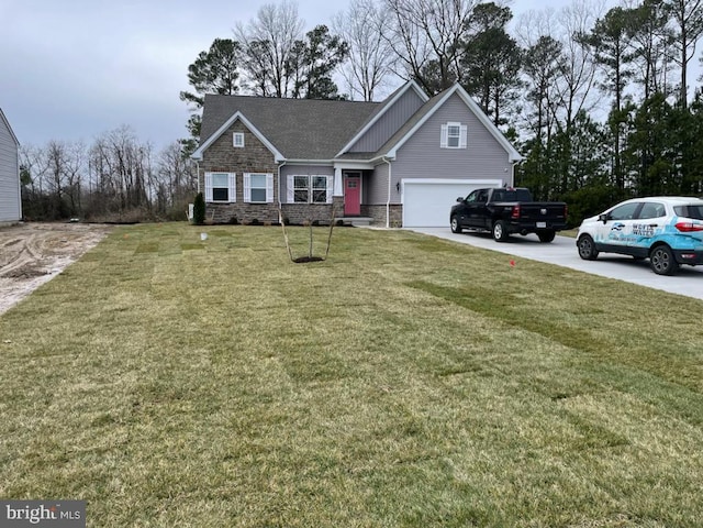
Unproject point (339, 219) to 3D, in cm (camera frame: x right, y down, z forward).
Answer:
(-56, -214, 2359)

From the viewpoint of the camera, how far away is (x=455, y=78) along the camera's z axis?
33812 millimetres

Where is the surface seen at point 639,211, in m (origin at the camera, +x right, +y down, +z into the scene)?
(6.43, -1.16, 10.93)

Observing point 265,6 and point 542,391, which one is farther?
point 265,6

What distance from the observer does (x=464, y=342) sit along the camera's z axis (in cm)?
523

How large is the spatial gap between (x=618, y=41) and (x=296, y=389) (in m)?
34.7

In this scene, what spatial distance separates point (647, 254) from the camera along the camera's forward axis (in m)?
10.7

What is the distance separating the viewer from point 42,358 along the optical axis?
4648mm

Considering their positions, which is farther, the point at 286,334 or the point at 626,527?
the point at 286,334

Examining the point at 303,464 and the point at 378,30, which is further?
the point at 378,30

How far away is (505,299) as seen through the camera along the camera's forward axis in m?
7.42

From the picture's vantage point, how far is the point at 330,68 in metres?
36.8

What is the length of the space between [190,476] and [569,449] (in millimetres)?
2234

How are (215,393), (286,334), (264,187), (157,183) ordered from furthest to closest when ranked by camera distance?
(157,183) > (264,187) > (286,334) > (215,393)

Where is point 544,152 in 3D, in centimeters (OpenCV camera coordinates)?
(1054, -610, 2678)

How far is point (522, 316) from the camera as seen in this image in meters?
6.43

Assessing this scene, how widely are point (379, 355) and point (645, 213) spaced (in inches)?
348

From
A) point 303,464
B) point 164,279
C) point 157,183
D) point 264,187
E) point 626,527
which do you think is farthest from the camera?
point 157,183

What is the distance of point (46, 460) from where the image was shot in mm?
2834

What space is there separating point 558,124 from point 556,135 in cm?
921

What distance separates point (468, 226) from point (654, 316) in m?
11.5

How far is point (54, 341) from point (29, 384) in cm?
131

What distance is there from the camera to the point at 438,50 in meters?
33.4
